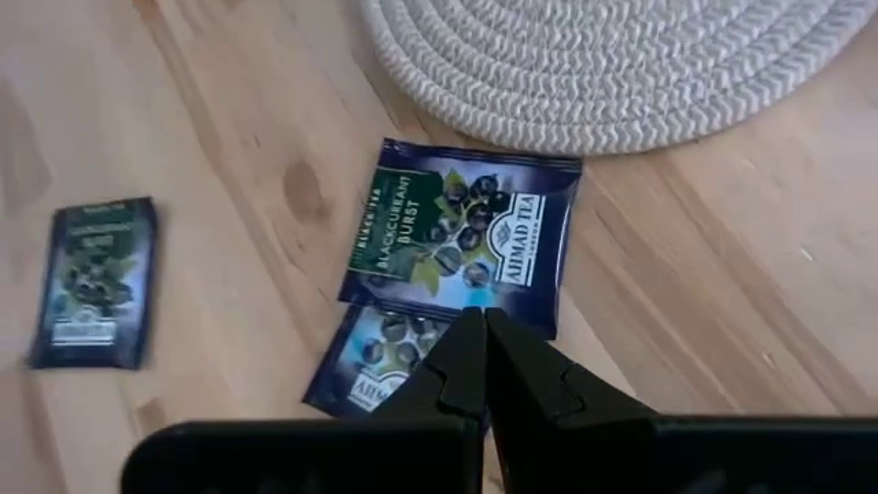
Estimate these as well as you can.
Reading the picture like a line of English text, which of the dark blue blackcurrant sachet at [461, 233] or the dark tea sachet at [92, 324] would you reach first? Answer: the dark tea sachet
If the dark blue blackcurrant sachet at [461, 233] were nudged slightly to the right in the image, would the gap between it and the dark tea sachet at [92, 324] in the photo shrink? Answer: no
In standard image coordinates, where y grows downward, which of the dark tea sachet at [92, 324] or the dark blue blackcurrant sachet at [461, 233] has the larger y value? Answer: the dark tea sachet
